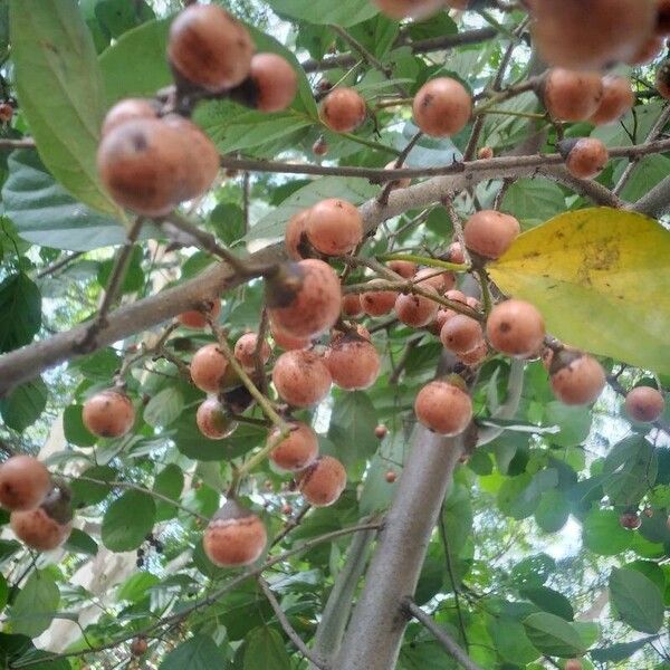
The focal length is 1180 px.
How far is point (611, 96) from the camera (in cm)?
29.5
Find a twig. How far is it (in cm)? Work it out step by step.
Location: (288, 627)
Edges: (257, 580), (324, 669)
Size in pixels = √((324 - 257)² + (669 - 580)²) = 111 px
Actual size ≈ 3.3 cm
Depth = focal length · actual size / size in pixels = 1180 · 3.3 / 111 = 35.1 cm
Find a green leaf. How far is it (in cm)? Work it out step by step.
Location: (310, 199)
Edges: (247, 235), (365, 181)
Size in pixels = √((365 - 247)² + (235 - 181)²) = 130 px
Actual size ≈ 3.7 cm
Depth = focal length · actual size / size in pixels = 1180 · 3.7 / 130 = 33.6 cm
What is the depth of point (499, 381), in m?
0.45
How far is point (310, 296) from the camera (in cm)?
23.4
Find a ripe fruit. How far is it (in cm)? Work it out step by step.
Location: (304, 298)
Edges: (285, 332), (325, 262)
Size in pixels = √((325 - 285)² + (332 - 262)²) = 81 px
Actual size ≈ 1.6 cm
Depth = focal length · actual size / size in pixels = 1180 · 1.6 / 81 = 23.3 cm
